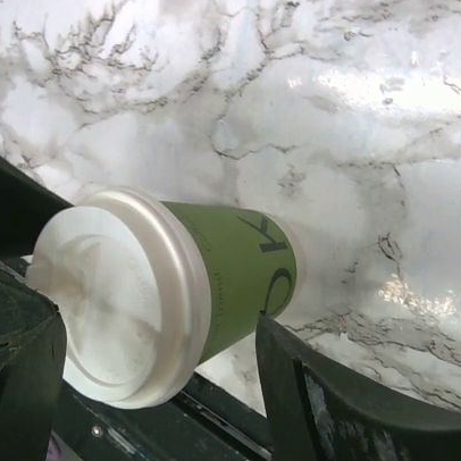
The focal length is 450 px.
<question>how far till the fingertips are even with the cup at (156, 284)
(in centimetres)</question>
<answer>1.3</answer>
